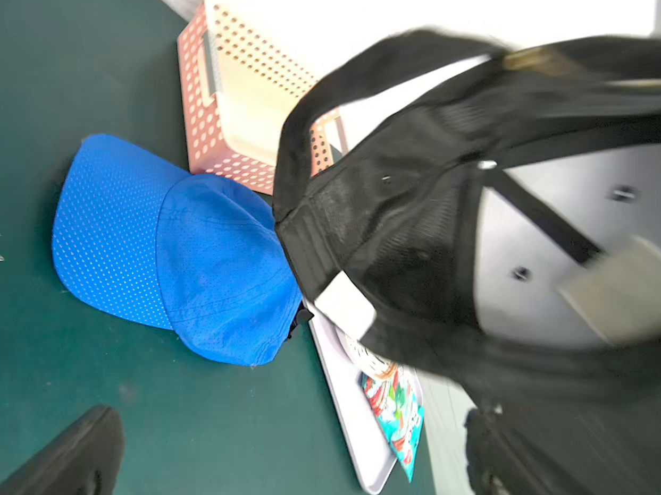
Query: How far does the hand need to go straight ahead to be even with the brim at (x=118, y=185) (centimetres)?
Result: Projected onto the approach axis, the distance from the fingertips to the brim at (x=118, y=185) comes to 23.7 centimetres.
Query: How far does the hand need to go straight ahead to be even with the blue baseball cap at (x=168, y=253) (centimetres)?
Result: Projected onto the approach axis, the distance from the fingertips to the blue baseball cap at (x=168, y=253) comes to 22.2 centimetres.
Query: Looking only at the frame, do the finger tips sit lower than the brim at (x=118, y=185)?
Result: Yes.
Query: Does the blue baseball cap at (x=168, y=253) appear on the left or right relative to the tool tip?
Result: To center on the blue baseball cap at (x=168, y=253), the arm must translate left.
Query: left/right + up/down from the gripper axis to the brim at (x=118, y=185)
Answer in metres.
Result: The in-plane displacement from the gripper axis to the brim at (x=118, y=185) amounts to 0.153 metres to the left and 0.025 metres down.
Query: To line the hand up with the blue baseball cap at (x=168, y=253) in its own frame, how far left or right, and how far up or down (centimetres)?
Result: The sideways and vertical offset from the gripper's axis to the blue baseball cap at (x=168, y=253) is 11.4 centimetres to the left and 8.2 centimetres down.
